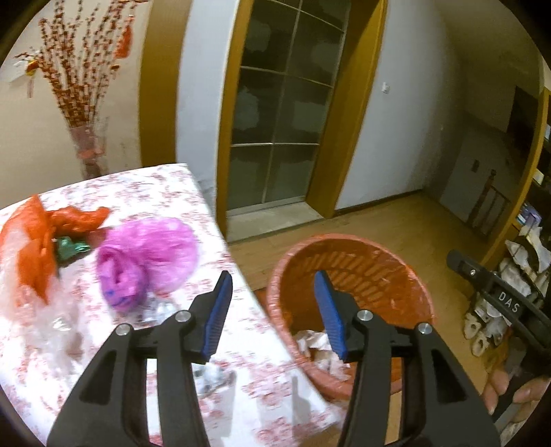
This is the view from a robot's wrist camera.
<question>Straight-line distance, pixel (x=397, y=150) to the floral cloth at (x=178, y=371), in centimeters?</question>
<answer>It comes to 244.2 cm.</answer>
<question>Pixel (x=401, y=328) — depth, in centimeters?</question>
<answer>It's 6.9 cm away.</answer>
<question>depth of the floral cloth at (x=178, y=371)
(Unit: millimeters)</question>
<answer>Estimated at 48 mm.</answer>
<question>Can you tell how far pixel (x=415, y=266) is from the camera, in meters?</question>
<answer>Around 1.532 m.</answer>
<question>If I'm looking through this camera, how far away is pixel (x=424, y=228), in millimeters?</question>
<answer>Its depth is about 2139 mm.</answer>
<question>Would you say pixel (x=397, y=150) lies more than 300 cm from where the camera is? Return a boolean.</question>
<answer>false</answer>
